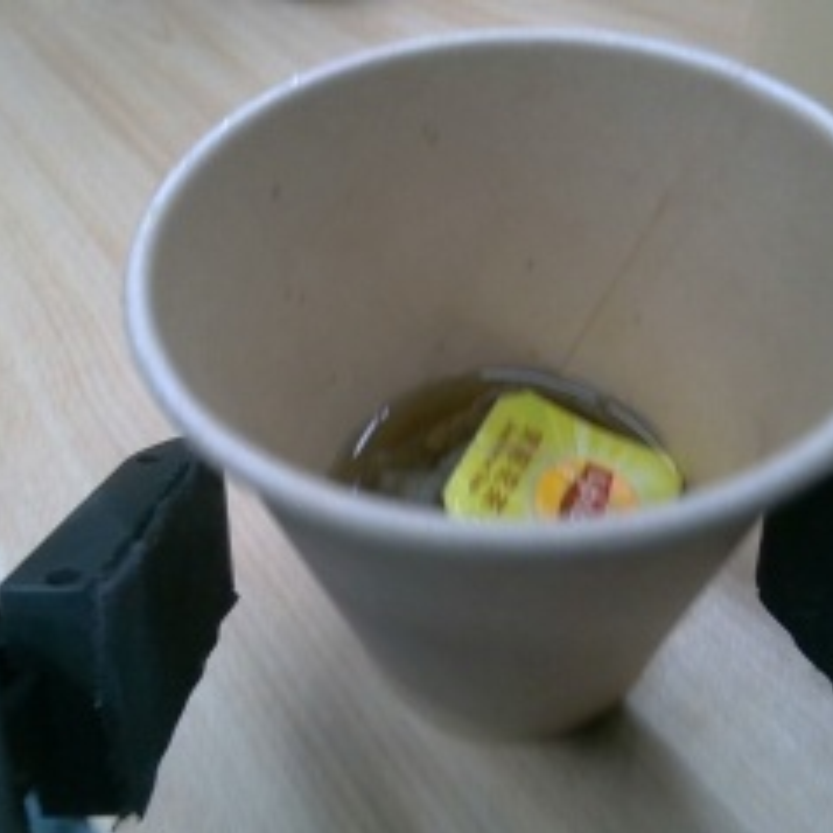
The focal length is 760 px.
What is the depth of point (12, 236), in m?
0.214
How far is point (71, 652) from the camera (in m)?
0.062
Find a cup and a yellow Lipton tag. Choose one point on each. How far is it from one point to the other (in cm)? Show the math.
Cup: pixel (568, 201), depth ≈ 10.8 cm
Yellow Lipton tag: pixel (551, 467), depth ≈ 11.9 cm
Gap across the image ≈ 3.8 cm
Depth gap = 11.9 - 10.8 = 1.1 cm
Distance = sqrt(gap across the image^2 + depth gap^2) = sqrt(3.8^2 + 1.1^2) = 4.0 cm
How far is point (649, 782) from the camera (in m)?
0.115
